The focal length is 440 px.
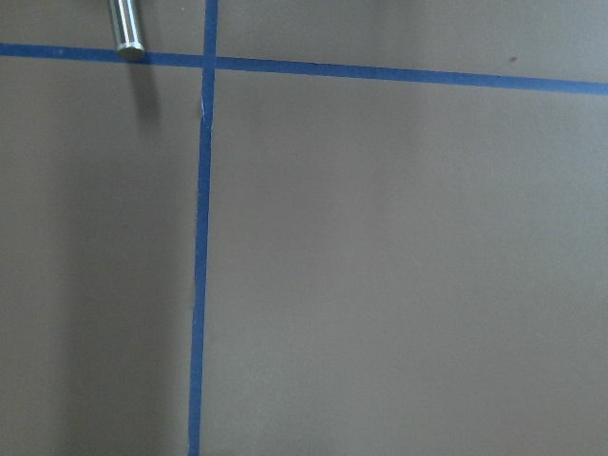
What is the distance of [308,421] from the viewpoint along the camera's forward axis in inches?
14.85

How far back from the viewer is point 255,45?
366 mm

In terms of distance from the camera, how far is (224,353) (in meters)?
0.370

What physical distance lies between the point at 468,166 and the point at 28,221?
0.371m

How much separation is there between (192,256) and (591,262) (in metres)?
0.353

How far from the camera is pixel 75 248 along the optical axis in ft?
1.175

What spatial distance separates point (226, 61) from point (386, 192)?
0.173m

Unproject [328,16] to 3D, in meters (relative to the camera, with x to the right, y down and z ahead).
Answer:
(0.019, -0.177, 0.370)

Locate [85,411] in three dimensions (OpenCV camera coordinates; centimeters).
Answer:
(-18.2, 15.3, 36.2)

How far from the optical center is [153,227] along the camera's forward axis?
363 millimetres

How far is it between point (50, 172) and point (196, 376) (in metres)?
0.205

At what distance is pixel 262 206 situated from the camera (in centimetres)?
37.0

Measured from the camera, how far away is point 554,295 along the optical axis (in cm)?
39.2

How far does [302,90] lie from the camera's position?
370mm

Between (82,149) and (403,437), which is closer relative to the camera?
(82,149)

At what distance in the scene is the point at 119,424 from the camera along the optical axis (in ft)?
1.197

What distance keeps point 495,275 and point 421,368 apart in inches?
4.12

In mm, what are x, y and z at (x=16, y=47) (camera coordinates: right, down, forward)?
(-232, -143, 350)

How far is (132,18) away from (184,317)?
0.756ft

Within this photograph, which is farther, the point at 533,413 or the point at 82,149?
the point at 533,413

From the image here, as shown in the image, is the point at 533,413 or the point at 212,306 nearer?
the point at 212,306
